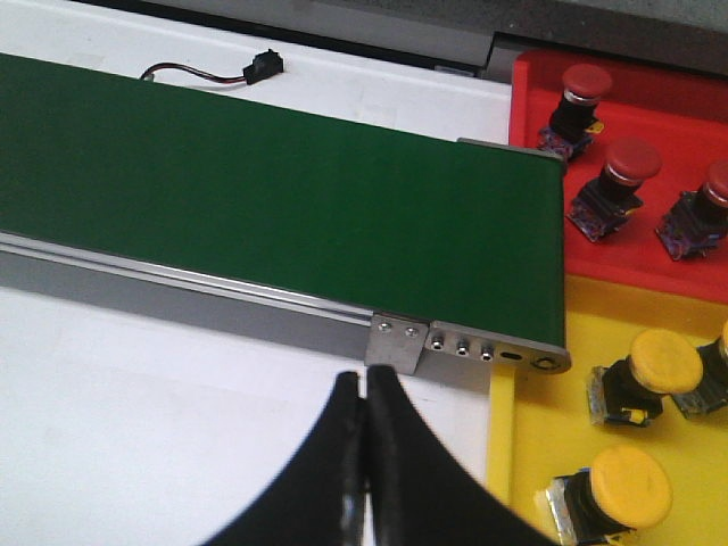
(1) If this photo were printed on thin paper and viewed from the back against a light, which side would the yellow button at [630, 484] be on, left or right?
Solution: left
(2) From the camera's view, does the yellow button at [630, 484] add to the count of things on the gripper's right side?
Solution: yes
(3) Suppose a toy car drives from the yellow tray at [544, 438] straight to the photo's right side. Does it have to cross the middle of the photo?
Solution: no
